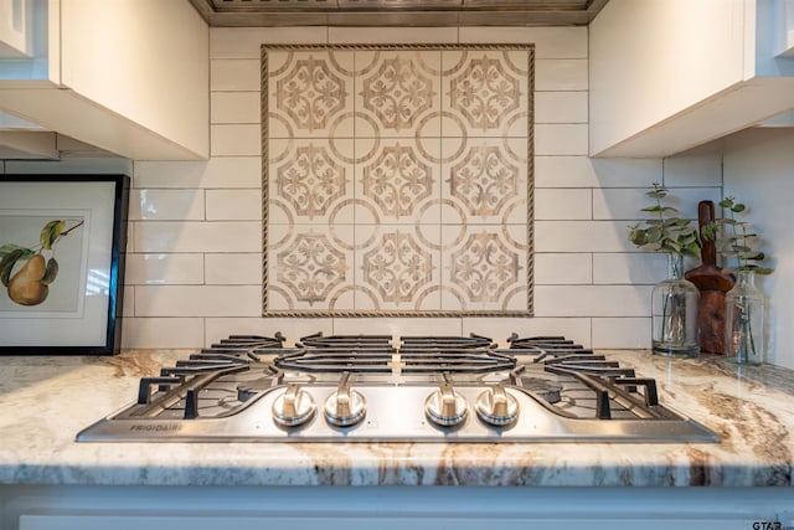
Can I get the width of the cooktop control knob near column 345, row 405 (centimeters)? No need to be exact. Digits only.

6

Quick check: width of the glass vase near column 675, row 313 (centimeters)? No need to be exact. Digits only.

9

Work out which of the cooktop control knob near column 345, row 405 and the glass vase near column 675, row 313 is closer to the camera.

cooktop control knob

